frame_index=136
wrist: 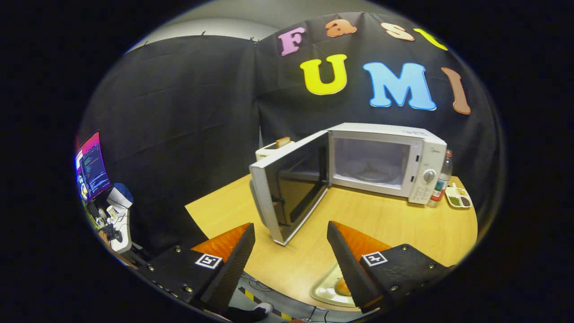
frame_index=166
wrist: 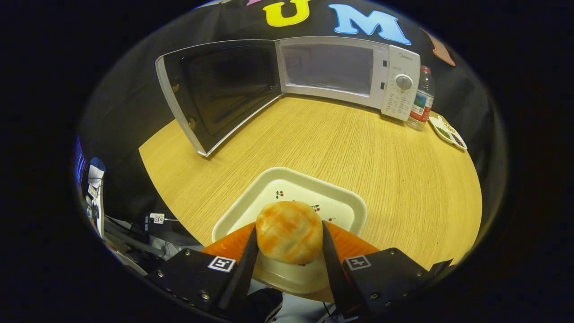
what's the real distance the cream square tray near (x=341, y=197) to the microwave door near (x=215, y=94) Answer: 283 millimeters
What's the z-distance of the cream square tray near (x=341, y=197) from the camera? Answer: 175 millimeters
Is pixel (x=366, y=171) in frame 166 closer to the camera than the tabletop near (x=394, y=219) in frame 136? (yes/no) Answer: yes
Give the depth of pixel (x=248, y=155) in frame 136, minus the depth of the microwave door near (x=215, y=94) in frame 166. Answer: 889 millimeters
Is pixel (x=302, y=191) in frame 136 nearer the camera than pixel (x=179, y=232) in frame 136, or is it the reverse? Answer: pixel (x=302, y=191) in frame 136
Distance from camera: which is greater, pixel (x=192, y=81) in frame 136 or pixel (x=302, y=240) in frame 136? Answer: pixel (x=192, y=81) in frame 136
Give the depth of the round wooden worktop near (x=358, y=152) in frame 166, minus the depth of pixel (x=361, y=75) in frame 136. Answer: -316 millimeters
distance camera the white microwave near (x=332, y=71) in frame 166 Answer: 315 millimeters
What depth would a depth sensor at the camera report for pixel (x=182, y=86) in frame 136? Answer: 561 millimeters
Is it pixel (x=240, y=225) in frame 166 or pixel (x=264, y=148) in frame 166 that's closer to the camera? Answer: pixel (x=240, y=225) in frame 166
